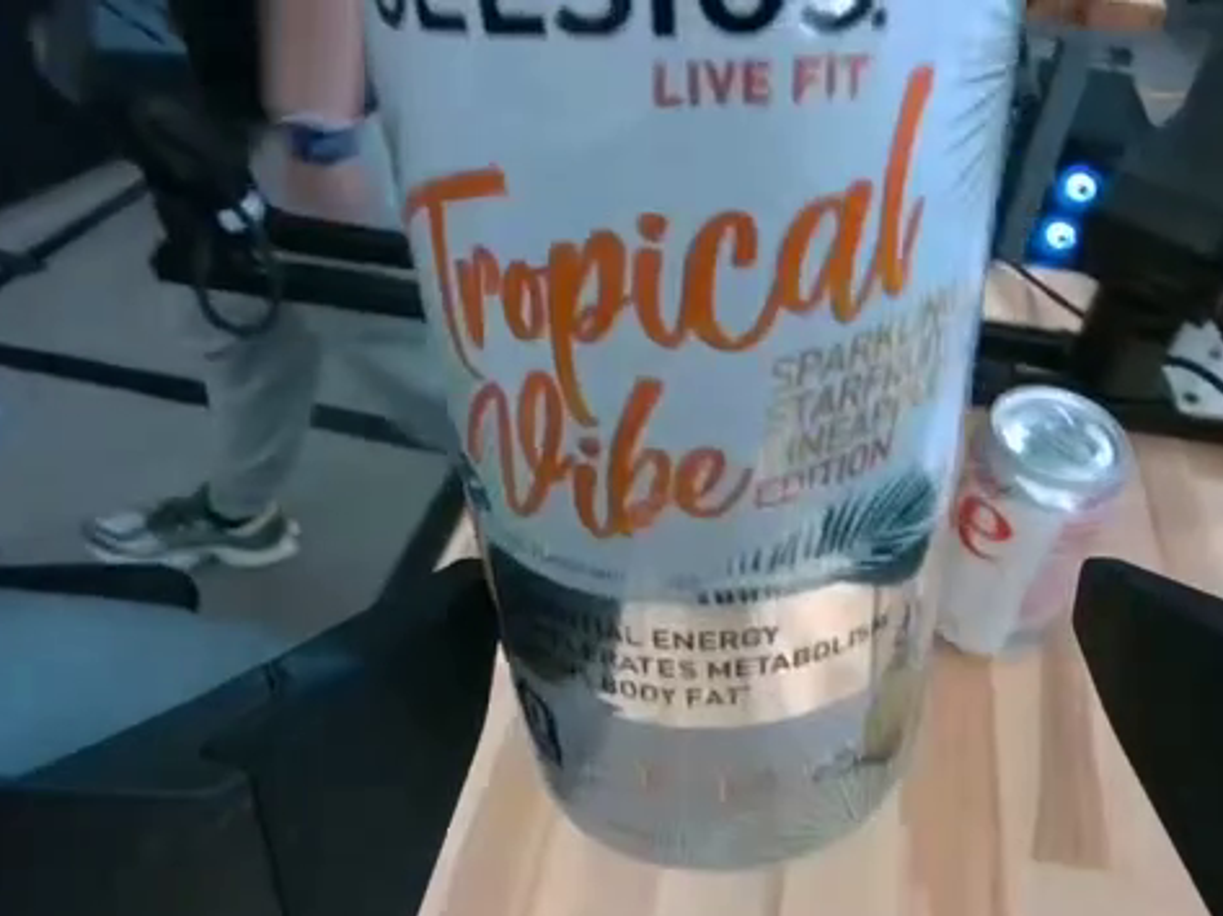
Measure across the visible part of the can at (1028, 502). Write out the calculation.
Physical span ≈ 12.6 cm
Endpoints: (959, 647), (1079, 398)
Span in pixels = √((1079 - 959)² + (647 - 398)²) = 276 px
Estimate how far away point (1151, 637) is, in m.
0.091
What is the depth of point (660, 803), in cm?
9.4
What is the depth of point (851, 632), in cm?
8.7
